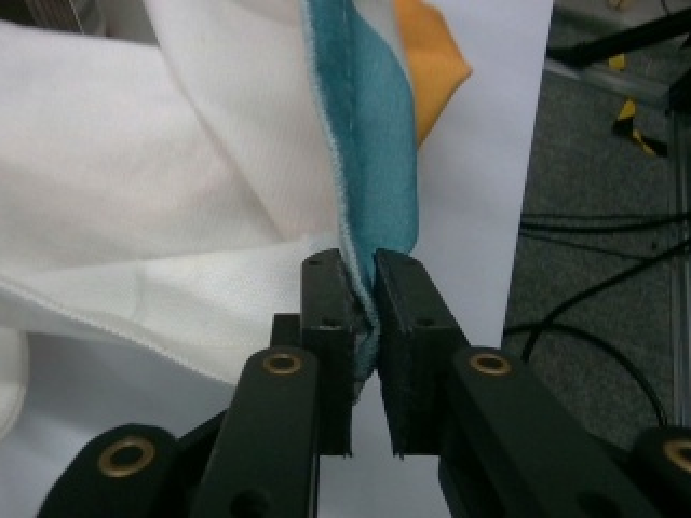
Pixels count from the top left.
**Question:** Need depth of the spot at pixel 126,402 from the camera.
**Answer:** 13.5 cm

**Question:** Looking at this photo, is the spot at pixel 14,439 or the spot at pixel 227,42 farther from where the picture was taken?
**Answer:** The spot at pixel 227,42

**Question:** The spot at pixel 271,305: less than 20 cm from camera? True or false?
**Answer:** True

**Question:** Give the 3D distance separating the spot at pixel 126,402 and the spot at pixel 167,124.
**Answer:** 8.6 cm

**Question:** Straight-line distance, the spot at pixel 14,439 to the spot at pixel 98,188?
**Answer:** 7.3 cm

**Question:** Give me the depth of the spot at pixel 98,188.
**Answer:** 13.6 cm

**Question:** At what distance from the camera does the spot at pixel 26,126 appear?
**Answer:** 13.2 cm

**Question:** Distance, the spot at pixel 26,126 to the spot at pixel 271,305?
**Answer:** 9.0 cm

